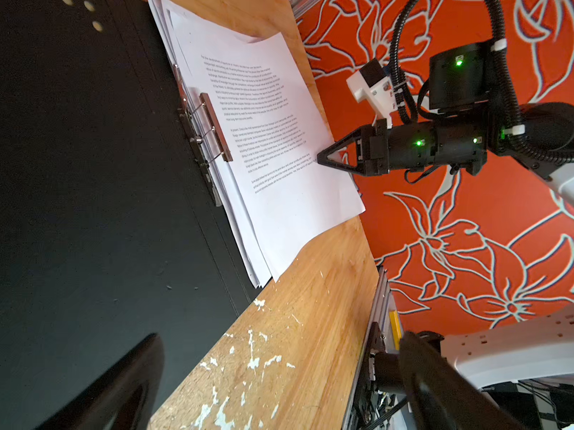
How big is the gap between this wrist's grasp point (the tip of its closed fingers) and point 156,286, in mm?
134

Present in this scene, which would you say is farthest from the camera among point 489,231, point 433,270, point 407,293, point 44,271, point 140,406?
point 407,293

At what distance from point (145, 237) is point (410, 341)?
0.19 meters

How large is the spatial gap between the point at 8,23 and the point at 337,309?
48.2cm

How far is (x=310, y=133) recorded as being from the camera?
1.554 feet

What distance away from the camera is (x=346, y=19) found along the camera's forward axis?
1.958ft

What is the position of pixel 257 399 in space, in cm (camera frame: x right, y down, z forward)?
(-3.0, 17.6, 25.1)

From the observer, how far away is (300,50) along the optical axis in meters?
0.56

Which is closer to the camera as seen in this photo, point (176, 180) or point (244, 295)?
point (176, 180)

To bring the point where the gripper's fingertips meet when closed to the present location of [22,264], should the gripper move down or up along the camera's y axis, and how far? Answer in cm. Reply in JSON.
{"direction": "up", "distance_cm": 2.2}

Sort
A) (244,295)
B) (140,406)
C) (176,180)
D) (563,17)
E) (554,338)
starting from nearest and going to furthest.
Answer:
(140,406) < (176,180) < (244,295) < (554,338) < (563,17)

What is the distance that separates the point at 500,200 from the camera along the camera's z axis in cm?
57.6

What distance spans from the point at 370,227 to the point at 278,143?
47.3 cm

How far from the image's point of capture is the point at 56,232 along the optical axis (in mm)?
144

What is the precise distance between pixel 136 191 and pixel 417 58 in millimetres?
650

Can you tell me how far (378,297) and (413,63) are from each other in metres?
0.54

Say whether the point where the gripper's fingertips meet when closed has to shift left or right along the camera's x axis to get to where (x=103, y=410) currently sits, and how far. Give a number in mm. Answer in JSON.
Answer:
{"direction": "left", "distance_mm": 45}

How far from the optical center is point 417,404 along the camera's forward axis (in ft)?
0.28

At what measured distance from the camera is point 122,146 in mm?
185

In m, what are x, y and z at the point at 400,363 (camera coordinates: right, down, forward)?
(0.044, 0.054, 0.097)

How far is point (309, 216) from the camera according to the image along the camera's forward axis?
1.340 feet

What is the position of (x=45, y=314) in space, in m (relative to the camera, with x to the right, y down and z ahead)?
(-0.137, 0.052, 0.134)

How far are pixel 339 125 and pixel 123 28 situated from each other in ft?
1.88

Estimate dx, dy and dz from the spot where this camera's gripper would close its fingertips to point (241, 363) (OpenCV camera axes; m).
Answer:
(-0.042, 0.090, 0.147)

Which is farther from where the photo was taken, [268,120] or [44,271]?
[268,120]

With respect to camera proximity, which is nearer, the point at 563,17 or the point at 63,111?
the point at 63,111

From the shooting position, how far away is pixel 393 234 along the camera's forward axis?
718 millimetres
